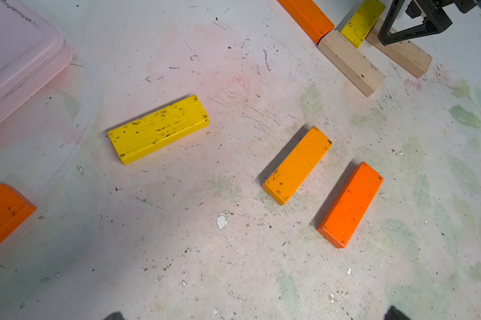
Ignoring sideways offset, the orange block seen at (x=338, y=225) is ahead of the fingertips along the gripper's axis by 0.142 m.
For the fingers to line up with the orange block seen at (x=338, y=225), the hand should shift 0.083 m right.
The left/right gap between the gripper fingers and the orange bar seen at (x=297, y=2) measures 0.053 m right.
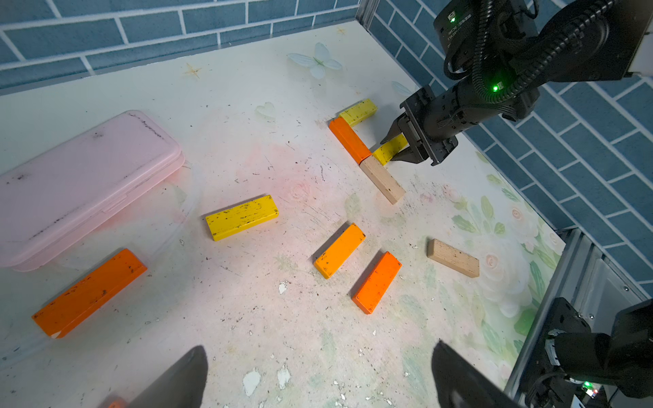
Ignoring sideways offset, the orange bar seen at (x=82, y=299) is ahead of the fingertips along the gripper's axis by 0.106 m.
For the fingers to line up with the yellow block seen at (x=257, y=211), the hand should shift 0.084 m left.
The left/right gap between the gripper fingers and the pink case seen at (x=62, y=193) measures 0.270 m left.
